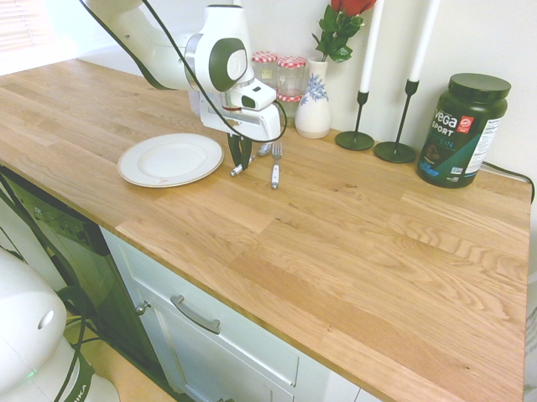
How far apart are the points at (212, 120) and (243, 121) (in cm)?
9.1
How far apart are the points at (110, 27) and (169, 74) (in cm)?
11.2
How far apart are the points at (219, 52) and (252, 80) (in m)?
0.143
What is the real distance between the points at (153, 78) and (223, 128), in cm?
20.1
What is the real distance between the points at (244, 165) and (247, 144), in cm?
5.9
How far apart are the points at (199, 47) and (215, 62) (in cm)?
3.6
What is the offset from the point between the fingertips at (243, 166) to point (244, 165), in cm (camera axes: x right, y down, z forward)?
0.4, 0.0, -2.0
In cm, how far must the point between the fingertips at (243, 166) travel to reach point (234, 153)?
4.1
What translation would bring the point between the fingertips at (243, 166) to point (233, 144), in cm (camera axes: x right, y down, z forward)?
-2.0, -4.6, -4.0
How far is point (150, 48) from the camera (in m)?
0.538
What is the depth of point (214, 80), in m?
0.536
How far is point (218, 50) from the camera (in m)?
0.519
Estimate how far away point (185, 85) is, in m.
0.567
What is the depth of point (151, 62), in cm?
54.8
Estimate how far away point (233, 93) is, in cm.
63.8
